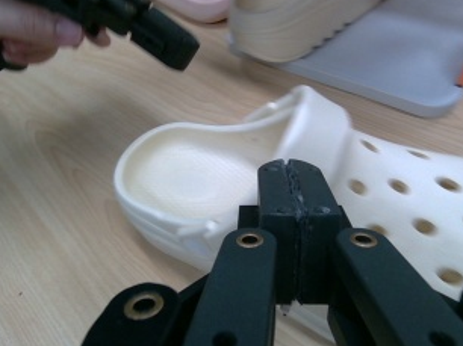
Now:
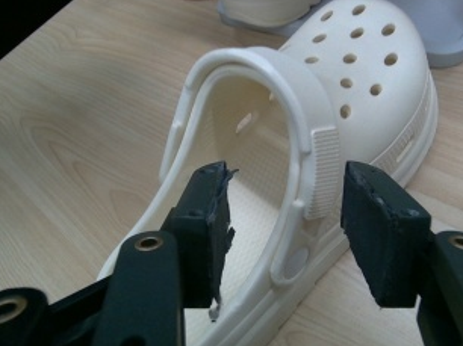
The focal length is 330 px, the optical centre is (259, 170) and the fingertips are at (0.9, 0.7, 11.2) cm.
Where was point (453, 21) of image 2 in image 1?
[440, 77]
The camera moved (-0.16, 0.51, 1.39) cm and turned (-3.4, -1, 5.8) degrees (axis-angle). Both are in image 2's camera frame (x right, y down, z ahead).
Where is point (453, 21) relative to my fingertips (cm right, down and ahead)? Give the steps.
Same point in image 1: (440, 77)
Lens distortion: small
Without the rotation = (440, 77) rotated by (3.4, 1, -5.8) degrees = (440, 36)
Disparity in y = 36 - 21 = 15 px
Pixels from centre = 36 - 170 = -134 px
Depth = (focal length * move down - pixels from centre * move ahead) / disparity = (330 * 0.51 - (-134) * 1.39) / 15 = (168.3 - (-186.26)) / 15 = 354.56 / 15 = 23.6 cm
Right of the camera ~ 14.0 cm
Down from the camera ~ -10.8 cm
Offset = (right, down, depth) - fingertips = (14.0, -10.8, 23.6) - (0.9, 0.7, 11.2) = (13.1, -11.5, 12.4) cm
Between the fingers? no
